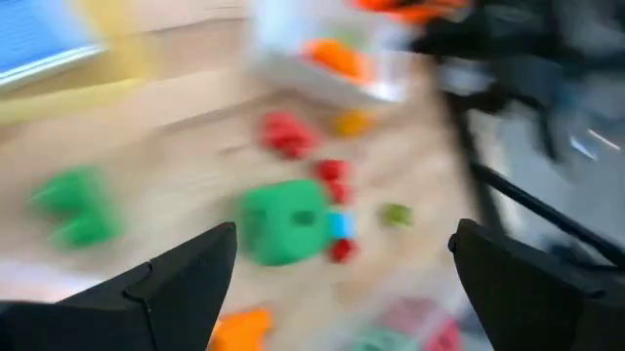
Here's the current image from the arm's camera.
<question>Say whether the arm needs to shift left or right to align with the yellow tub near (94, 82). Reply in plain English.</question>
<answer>The yellow tub is positioned to the gripper's left.</answer>
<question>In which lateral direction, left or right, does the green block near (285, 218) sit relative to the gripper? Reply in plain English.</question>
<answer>With the gripper as reference, the green block near (285, 218) sits to the left.</answer>
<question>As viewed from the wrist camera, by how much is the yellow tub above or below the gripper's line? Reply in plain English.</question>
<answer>Looking through the wrist camera, the vertical separation between the gripper's forward line and the yellow tub is 40 mm up.</answer>
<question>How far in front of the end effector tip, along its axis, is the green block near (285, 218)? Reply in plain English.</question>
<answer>Counting only the direction the gripper points, the green block near (285, 218) is ahead of the jaw tips by 173 mm.</answer>
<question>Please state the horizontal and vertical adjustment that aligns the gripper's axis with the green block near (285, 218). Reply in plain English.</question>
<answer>The sideways and vertical offset from the gripper's axis to the green block near (285, 218) is 39 mm left and 83 mm down.</answer>
